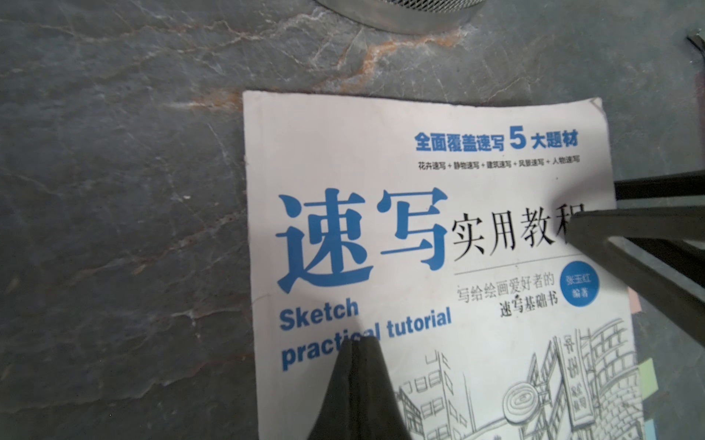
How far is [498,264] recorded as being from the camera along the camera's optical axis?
122 millimetres

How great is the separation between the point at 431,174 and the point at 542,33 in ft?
0.593

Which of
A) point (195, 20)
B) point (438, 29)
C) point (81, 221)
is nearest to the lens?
point (81, 221)

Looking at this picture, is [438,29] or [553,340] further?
[438,29]

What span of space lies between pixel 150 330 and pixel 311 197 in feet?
0.239

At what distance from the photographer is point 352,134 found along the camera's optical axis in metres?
0.110

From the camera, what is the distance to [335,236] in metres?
0.102

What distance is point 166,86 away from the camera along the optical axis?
0.335ft

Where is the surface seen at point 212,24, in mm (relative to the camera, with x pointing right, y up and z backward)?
(-63, 83, -111)

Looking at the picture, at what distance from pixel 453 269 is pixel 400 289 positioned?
0.093 feet

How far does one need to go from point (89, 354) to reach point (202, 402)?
39 millimetres

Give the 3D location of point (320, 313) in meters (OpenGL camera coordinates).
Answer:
(-0.012, -0.033, -0.096)

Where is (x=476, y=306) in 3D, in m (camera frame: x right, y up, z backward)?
(0.058, -0.038, -0.116)

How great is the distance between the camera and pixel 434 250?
113 mm

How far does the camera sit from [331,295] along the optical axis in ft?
0.320

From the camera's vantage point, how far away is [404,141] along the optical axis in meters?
0.116

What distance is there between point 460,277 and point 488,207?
0.120 feet

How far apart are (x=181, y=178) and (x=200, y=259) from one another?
0.031 metres

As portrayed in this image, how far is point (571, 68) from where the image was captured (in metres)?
0.199

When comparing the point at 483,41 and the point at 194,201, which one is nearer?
the point at 194,201

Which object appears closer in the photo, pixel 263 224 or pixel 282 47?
pixel 263 224

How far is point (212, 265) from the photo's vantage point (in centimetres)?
9.9

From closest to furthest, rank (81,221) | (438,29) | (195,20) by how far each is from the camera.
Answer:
(81,221) < (195,20) < (438,29)
